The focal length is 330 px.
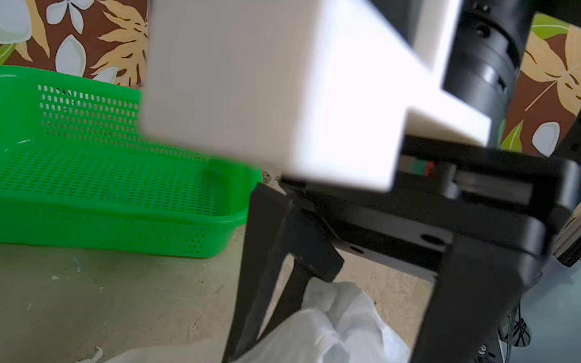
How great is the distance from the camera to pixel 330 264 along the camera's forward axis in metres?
0.15

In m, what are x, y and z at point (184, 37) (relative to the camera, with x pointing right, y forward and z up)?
(-0.013, 0.045, 0.017)

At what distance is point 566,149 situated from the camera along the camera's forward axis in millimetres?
367

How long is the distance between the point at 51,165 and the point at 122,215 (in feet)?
0.79

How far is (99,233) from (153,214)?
0.270 feet

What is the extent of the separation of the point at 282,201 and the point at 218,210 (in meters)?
0.41

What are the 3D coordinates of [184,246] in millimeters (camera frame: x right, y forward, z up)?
(-129, 418, -77)

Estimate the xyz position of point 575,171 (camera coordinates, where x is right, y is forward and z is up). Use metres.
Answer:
(0.081, 0.088, 0.003)

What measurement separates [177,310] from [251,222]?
302 millimetres

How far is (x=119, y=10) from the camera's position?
0.72 meters

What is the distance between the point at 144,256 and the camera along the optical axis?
42.7 centimetres

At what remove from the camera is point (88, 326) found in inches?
13.54

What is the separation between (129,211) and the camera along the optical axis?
34.8 centimetres

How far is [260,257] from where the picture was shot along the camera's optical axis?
0.12m

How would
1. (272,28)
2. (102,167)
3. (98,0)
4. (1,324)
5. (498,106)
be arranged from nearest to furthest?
(272,28) → (498,106) → (1,324) → (102,167) → (98,0)

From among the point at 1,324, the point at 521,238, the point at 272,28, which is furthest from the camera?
the point at 1,324

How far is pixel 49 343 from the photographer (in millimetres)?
324

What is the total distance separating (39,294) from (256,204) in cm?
35.1

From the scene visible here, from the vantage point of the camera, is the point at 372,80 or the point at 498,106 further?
the point at 498,106

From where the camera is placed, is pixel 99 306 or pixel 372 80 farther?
pixel 99 306

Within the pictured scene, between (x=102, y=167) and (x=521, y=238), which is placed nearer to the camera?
(x=521, y=238)

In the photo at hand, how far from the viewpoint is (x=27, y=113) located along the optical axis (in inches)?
20.54

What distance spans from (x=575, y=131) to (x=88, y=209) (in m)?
0.53
